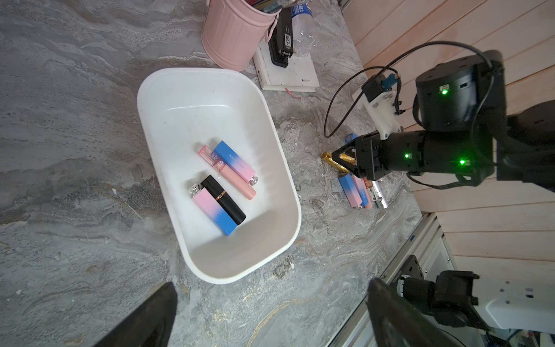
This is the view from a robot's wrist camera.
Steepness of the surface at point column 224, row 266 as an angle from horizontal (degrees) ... 75
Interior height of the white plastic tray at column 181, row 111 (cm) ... 6.3
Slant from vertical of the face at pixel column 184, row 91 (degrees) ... 10
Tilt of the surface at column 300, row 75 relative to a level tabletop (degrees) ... 1
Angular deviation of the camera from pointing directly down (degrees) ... 35
